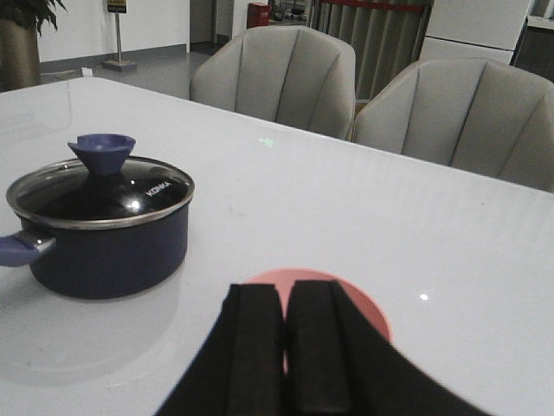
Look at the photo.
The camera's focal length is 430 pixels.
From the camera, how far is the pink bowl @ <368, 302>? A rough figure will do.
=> 0.38 m.
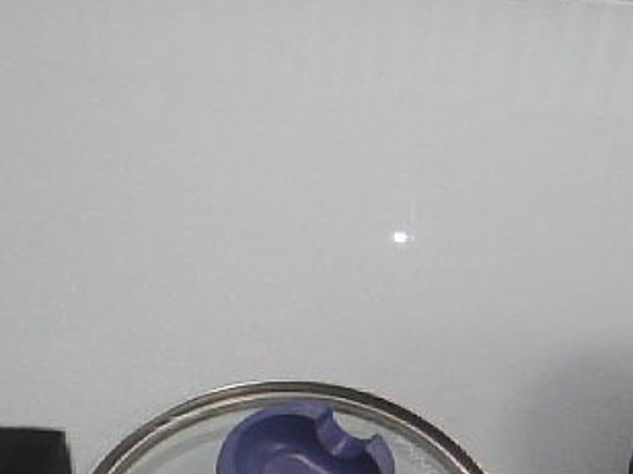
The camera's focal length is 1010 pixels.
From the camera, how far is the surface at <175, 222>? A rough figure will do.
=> 0.55 m.
